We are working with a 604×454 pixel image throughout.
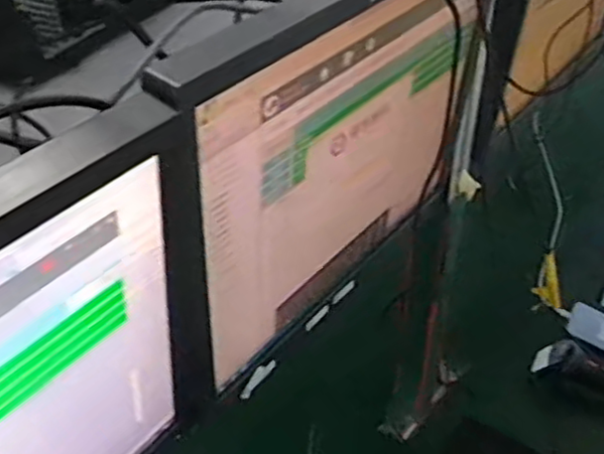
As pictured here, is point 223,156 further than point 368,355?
No

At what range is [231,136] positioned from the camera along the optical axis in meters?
0.385

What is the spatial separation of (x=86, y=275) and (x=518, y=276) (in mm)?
800

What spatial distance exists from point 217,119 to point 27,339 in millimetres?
147

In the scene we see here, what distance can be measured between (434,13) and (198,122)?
0.194m

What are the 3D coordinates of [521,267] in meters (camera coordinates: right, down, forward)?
(0.329, 0.061, 1.007)

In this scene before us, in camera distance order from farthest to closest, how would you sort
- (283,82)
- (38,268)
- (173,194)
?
(283,82)
(173,194)
(38,268)

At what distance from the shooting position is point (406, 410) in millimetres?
957

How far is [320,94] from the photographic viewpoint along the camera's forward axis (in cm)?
44.1

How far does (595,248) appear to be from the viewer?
113.8 centimetres

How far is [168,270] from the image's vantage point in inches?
15.71

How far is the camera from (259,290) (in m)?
0.509

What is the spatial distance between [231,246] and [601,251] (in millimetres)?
893

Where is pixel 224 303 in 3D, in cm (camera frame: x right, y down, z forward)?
(-5.3, 5.3, 46.7)

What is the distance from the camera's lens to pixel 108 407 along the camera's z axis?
1.407 feet

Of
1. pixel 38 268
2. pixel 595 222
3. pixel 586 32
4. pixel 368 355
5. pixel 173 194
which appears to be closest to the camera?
pixel 38 268

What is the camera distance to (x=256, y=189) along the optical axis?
0.432 metres

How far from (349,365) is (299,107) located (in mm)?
620

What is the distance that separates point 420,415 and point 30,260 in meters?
0.746

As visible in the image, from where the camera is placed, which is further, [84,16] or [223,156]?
[84,16]

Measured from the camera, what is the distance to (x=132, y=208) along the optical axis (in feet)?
1.108

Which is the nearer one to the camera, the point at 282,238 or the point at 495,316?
the point at 282,238

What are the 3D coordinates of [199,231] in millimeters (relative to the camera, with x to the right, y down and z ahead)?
(-61, 3, 403)
